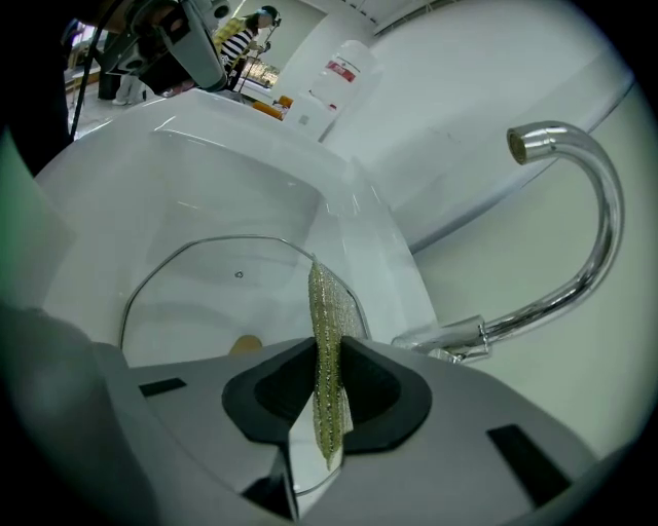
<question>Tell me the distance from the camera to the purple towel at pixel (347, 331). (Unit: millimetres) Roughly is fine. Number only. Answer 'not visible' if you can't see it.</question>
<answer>not visible</answer>
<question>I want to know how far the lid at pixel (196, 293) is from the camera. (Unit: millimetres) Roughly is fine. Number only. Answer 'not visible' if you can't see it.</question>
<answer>187</answer>
